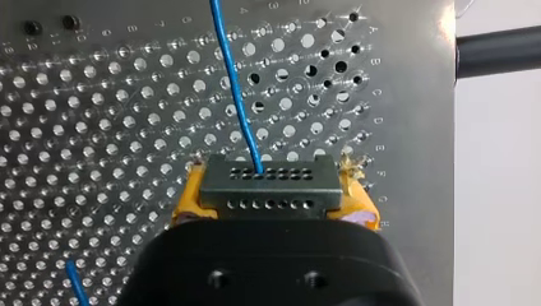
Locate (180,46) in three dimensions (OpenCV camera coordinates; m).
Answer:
(-0.063, -0.078, 0.270)

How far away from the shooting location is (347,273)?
0.072 m

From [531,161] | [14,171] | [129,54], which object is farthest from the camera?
[14,171]

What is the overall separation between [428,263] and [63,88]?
0.311 metres

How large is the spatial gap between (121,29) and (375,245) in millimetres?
253

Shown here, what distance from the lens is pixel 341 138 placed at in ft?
0.903

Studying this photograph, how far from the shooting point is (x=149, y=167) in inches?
11.94

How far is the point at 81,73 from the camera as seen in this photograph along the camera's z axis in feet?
0.936

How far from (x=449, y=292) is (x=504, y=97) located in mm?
156

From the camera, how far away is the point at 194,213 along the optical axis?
0.117 meters

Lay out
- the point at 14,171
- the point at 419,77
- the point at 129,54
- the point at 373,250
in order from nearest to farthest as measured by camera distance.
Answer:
the point at 373,250 → the point at 419,77 → the point at 129,54 → the point at 14,171

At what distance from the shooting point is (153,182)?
30.8 cm

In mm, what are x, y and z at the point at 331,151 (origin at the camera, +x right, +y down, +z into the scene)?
(45, -5, 280)

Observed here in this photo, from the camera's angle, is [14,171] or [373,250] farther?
[14,171]

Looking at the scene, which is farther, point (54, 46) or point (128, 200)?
point (128, 200)

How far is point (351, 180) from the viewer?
0.130m

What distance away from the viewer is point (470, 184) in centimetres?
30.9

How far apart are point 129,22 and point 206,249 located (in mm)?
237

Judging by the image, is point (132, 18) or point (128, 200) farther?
point (128, 200)

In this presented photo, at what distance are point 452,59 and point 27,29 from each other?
0.979 feet

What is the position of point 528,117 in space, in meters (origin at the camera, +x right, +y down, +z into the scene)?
(0.194, -0.030, 0.286)

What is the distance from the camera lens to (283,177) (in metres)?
0.122

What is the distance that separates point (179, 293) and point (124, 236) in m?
0.283
